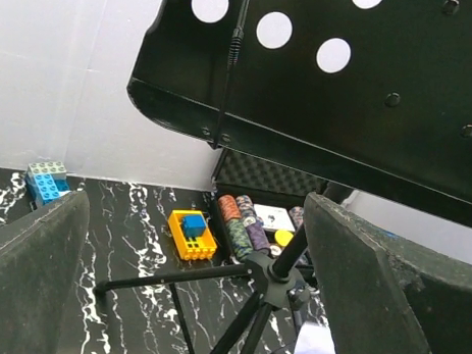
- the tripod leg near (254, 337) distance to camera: 404 mm
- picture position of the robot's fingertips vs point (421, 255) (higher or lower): higher
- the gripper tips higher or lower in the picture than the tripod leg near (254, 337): higher
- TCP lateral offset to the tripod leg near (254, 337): 57 mm to the right
